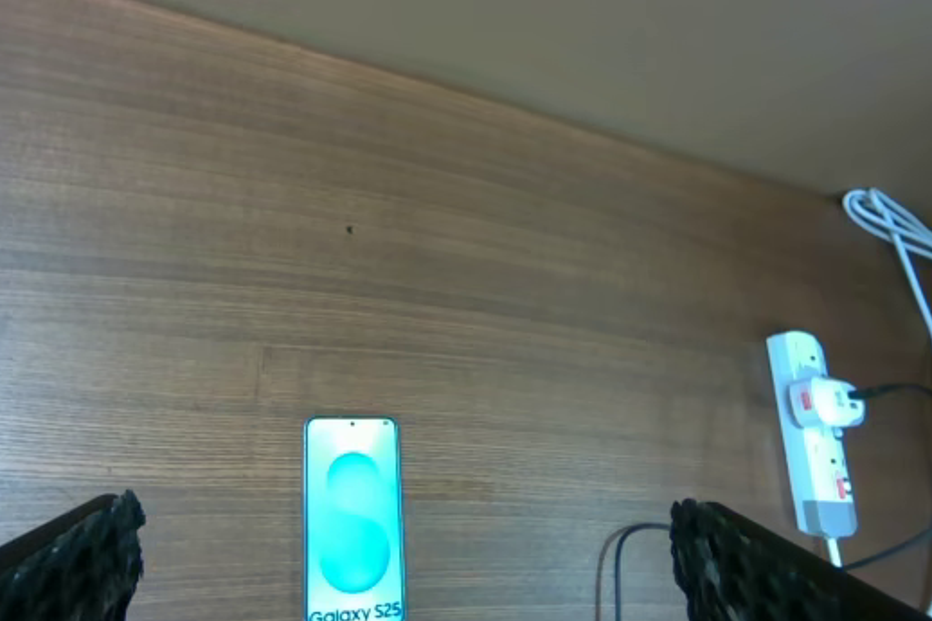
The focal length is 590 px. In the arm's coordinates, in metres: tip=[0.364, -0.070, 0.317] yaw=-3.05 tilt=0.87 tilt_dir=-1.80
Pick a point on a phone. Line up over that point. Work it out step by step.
Phone: pixel (353, 494)
Spot straight below the gripper: (238, 531)
Gap right in the picture ≈ 0.076 m
Gap up in the picture ≈ 0.027 m
Picture right, in the arm's axes = (cos(yaw), sin(yaw)) = (cos(-3.05), sin(-3.05)) = (-0.996, -0.091)
Picture up, in the arm's axes = (-sin(yaw), cos(yaw)) = (0.091, -0.996)
Move = gap right * picture right + gap up * picture up = 0.076 * (-0.996, -0.091) + 0.027 * (0.091, -0.996) = (-0.073, -0.034) m
Goal = tip + move = (0.364, -0.070) + (-0.073, -0.034) = (0.291, -0.104) m
Length of the move = sqrt((-0.073)^2 + (-0.034)^2) = 0.081 m
Lined up already (within 0.02 m)? 0.081 >= 0.02, so no
